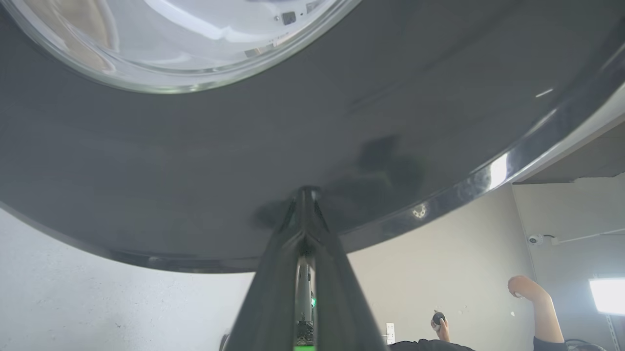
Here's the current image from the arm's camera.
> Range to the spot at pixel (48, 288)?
About 44.8 cm
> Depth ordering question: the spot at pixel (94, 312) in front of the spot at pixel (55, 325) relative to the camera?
No
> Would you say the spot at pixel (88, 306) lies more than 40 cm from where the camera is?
Yes
